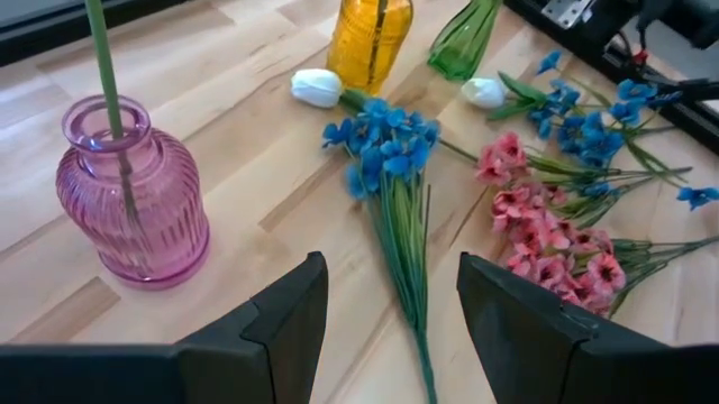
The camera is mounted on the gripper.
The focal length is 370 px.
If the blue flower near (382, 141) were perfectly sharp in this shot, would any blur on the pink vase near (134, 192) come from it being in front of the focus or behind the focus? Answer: in front of the focus
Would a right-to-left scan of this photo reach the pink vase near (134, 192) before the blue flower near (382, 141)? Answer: no
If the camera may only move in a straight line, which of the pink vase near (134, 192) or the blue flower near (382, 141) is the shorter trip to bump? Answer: the pink vase
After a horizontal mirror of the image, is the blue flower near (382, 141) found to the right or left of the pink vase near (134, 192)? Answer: left
